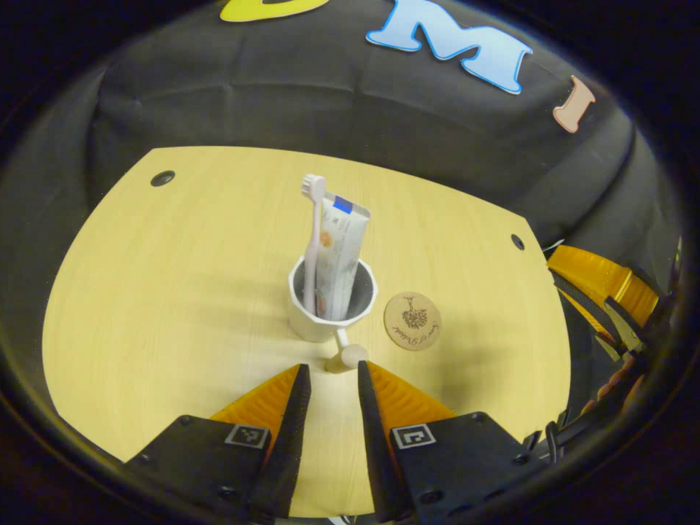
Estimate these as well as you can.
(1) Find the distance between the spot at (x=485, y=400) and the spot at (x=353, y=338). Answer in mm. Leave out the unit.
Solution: 257
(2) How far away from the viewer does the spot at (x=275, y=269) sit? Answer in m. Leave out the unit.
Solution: 0.305
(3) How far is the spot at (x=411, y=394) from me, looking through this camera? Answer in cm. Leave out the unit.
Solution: 10.4
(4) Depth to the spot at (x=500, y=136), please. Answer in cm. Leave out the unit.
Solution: 44.6
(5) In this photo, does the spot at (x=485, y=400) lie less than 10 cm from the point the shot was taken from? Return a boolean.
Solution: False
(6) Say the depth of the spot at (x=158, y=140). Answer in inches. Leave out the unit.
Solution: 17.1
